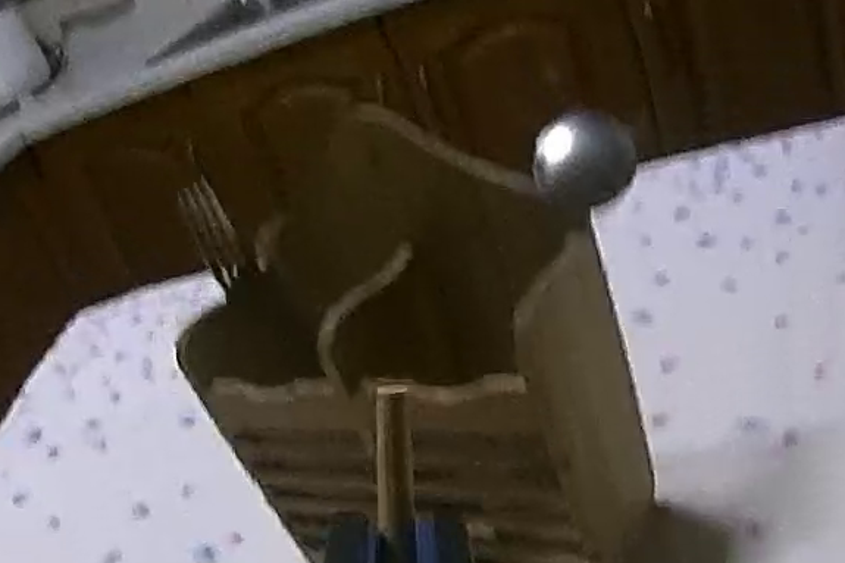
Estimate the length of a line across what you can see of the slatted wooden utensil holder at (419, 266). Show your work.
Physical size ~ 17.8 cm
Opposite edges: (238, 283), (651, 475)
Size in the image = sqrt((651 - 238)**2 + (475 - 283)**2) = 455 px
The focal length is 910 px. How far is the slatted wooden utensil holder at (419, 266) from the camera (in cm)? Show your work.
Depth = focal length * physical size / size in the image = 910 * 17.8 / 455 = 35.6 cm
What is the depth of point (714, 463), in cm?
36.1
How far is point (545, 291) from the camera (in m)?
0.266
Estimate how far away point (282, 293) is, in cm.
36.2
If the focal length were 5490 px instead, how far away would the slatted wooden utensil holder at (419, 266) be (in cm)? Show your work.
Depth = focal length * physical size / size in the image = 5490 * 17.8 / 455 = 214.8 cm
